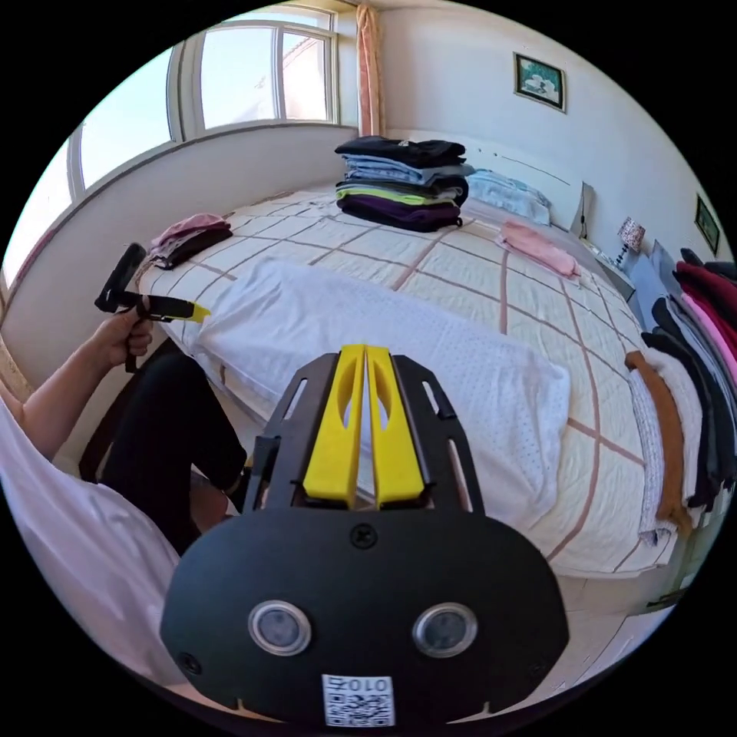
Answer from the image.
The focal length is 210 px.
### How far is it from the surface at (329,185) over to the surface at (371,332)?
Roughly 131.8 cm.

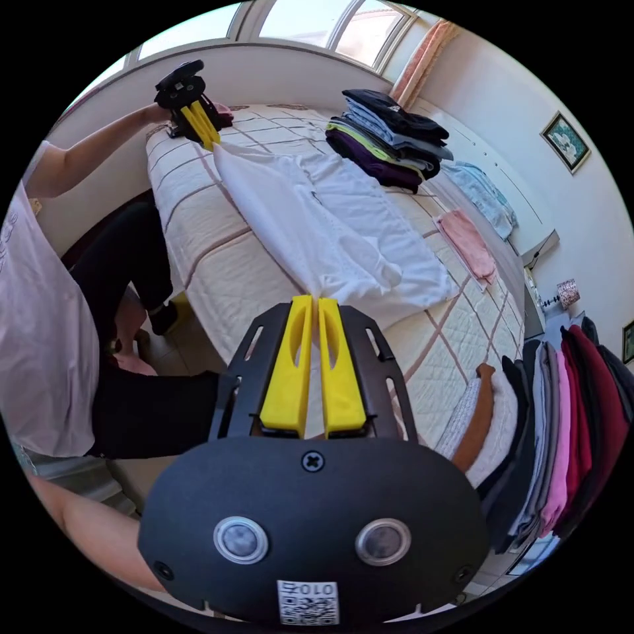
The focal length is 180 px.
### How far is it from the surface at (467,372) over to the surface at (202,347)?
Roughly 84.8 cm.

